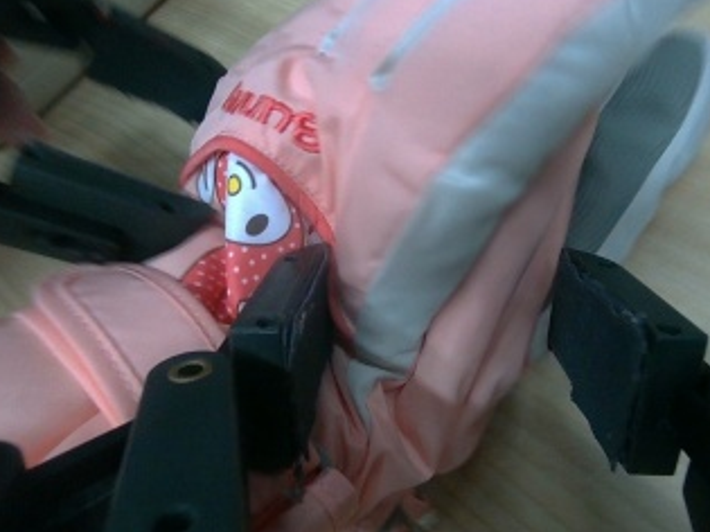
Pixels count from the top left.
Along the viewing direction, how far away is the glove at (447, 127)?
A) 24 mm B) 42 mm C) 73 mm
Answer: C
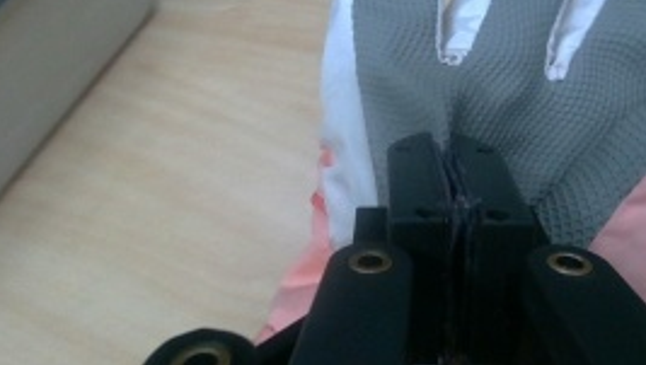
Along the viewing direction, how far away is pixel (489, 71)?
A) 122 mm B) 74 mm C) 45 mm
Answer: A
